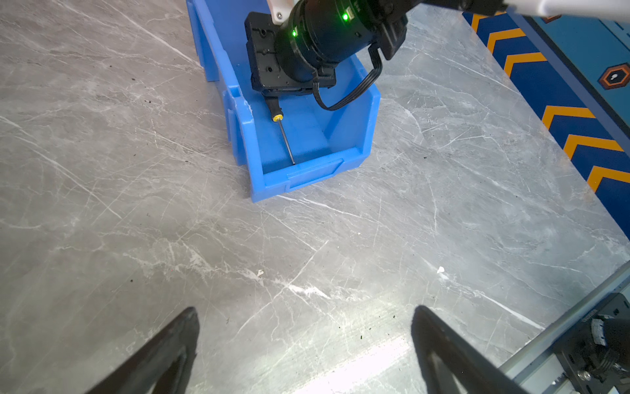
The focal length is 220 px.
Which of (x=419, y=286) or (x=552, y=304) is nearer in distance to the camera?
(x=419, y=286)

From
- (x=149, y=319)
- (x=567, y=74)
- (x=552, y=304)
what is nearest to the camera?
(x=149, y=319)

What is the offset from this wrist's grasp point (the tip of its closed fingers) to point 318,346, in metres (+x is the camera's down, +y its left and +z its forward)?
(0.100, -0.011, 0.139)

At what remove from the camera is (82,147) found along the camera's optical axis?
24.6 centimetres

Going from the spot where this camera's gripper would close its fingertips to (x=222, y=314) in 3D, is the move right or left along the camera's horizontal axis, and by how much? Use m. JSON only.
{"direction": "left", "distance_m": 0.086}

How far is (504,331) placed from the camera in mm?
294

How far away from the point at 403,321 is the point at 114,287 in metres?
0.309

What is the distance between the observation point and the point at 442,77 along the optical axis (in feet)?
1.603

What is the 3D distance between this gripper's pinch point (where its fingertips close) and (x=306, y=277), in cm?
16.7

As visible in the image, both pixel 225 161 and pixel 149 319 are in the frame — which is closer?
pixel 149 319

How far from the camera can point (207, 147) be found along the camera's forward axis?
0.283 meters

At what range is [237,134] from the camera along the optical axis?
22.1 centimetres

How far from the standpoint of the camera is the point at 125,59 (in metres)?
0.300

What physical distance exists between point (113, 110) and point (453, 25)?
0.783 m

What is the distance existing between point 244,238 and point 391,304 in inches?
7.60

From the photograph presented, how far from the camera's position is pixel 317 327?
23.9cm

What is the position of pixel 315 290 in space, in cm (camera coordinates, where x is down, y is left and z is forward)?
(10.4, -0.8, 25.3)

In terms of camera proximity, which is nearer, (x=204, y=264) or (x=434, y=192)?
(x=204, y=264)

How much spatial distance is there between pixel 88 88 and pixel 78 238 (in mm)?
179

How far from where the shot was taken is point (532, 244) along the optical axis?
1.203ft

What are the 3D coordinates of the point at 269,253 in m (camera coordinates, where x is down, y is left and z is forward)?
(0.065, 0.046, 0.255)

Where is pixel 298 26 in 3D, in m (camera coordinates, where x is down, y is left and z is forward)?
(-0.138, 0.009, 0.196)

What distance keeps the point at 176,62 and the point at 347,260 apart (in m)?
0.353

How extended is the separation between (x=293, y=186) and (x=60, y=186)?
240 mm

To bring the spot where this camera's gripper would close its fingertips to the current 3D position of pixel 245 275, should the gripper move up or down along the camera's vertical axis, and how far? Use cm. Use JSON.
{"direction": "down", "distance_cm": 3.3}

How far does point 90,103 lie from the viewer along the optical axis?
0.872ft

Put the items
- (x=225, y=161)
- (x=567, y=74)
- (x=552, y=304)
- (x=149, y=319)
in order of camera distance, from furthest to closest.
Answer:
(x=567, y=74) → (x=552, y=304) → (x=225, y=161) → (x=149, y=319)
